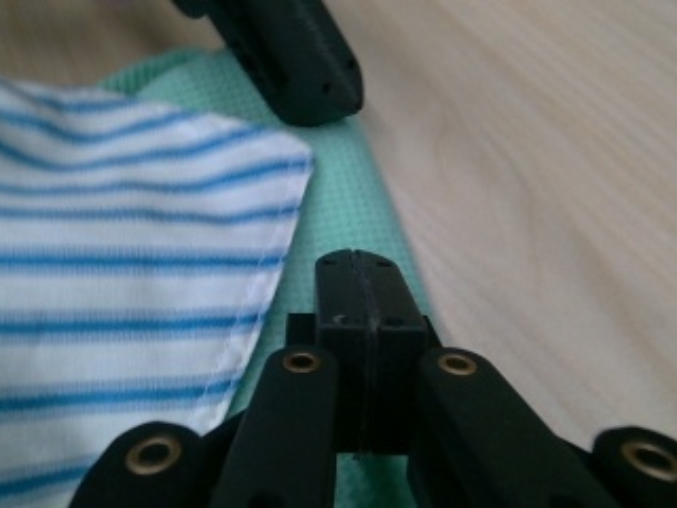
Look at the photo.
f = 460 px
distance camera to the surface at (43, 297): 11.7 centimeters.
the surface at (576, 475) distance from viewpoint: 5.0 centimeters.
estimated depth of the surface at (576, 242): 13.8 centimeters.
farther of the surface at (51, 303) and the surface at (180, 168): The surface at (180, 168).
the surface at (667, 159) z-depth: 15.2 centimeters.
camera depth of the surface at (108, 47): 17.8 centimeters.
line length the surface at (576, 475) to the surface at (108, 47): 20.4 centimeters.
the surface at (576, 242) to the surface at (180, 168) straight line: 12.1 centimeters.
